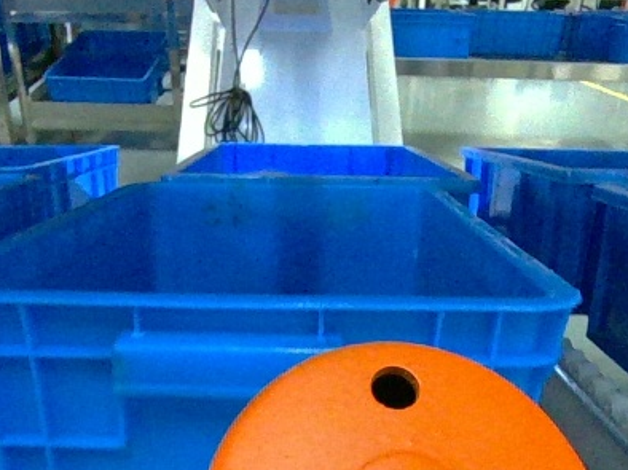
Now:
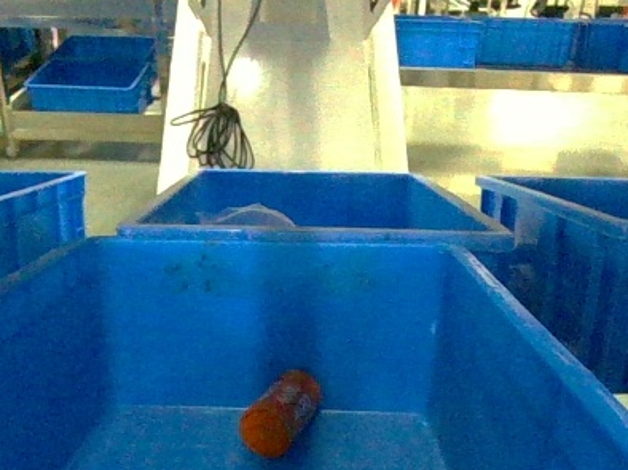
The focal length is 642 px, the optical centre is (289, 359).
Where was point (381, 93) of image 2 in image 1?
[378, 78]
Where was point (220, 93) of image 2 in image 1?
[234, 78]
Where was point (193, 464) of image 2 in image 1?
hidden
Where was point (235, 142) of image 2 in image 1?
[247, 121]
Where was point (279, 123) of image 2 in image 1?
[287, 106]
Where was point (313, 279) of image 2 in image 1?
[319, 215]
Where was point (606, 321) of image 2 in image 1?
[559, 254]
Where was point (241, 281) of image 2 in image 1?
[261, 216]
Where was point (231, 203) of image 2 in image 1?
[248, 167]
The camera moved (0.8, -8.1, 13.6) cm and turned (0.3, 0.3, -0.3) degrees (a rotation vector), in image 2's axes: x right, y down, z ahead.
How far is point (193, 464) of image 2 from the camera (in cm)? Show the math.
In image 1: hidden, so can't triangulate
Depth by eye ≈ 49.9 cm
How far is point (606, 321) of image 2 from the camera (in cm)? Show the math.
In image 1: (559, 254)
Lens distortion: small
Without the rotation = (559, 254) rotated by (-0.3, -0.3, 0.3) degrees = (555, 259)
Shift in y = 259 − 321 = -62 px
Pixels from centre = 259 − 359 = -100 px
Depth = (focal length × move down − pixels from centre × move ahead) ÷ shift = (642 × (-8.1) − (-100) × 13.6) ÷ (-62) = (-5200.2 − (-1360)) ÷ (-62) = -3840.2 ÷ (-62) = 61.9 cm
